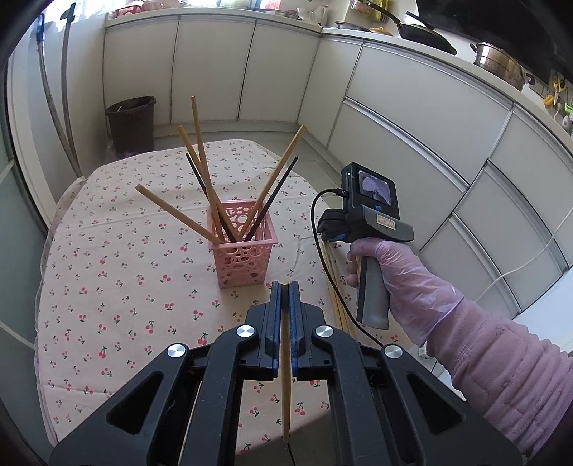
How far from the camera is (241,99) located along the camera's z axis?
1.09 metres

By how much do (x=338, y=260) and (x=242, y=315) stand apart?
0.19 m

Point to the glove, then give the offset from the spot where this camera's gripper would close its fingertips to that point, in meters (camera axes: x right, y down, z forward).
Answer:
(400, 272), offset (0.119, 0.005, 0.076)

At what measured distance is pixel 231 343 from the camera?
6.8 cm

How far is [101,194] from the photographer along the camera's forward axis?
35.6 centimetres

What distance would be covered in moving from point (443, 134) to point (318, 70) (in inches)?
33.62

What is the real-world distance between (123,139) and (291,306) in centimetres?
106.9

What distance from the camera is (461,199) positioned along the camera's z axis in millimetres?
535

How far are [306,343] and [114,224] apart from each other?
41.5 cm

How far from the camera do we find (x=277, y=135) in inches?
52.04

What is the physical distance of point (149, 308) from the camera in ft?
0.81

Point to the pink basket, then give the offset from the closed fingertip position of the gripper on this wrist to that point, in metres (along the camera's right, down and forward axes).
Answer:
[244,258], offset (-0.049, -0.007, 0.125)

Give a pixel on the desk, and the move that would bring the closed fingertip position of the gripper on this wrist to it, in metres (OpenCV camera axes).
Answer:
[107,272], offset (-0.281, 0.025, 0.127)

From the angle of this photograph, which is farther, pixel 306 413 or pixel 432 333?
pixel 306 413

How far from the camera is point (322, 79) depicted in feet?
3.32

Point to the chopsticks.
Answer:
(202, 153)

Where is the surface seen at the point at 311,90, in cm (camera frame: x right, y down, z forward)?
(14.9, -87.1, 112.7)

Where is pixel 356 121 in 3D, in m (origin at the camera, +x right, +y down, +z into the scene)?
(0.322, -0.521, 0.890)

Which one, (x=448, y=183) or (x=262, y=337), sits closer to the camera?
(x=262, y=337)

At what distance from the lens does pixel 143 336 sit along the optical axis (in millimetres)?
219

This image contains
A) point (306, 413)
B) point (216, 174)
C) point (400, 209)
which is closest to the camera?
point (306, 413)
